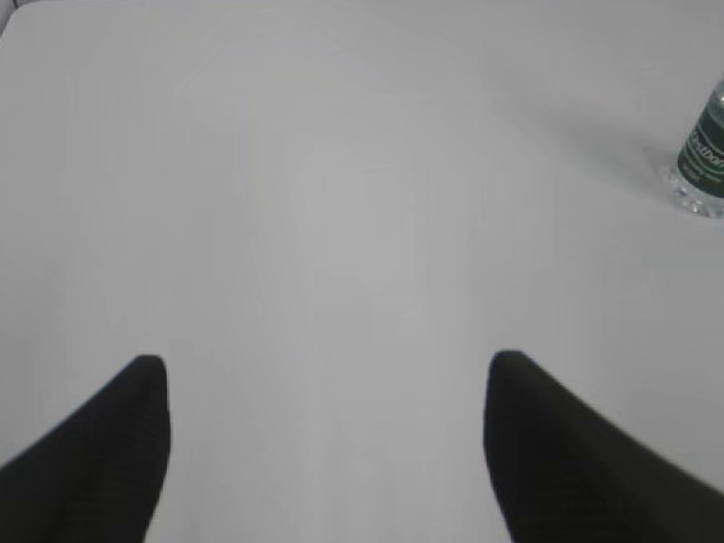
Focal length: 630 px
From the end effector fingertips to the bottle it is 449 millimetres.
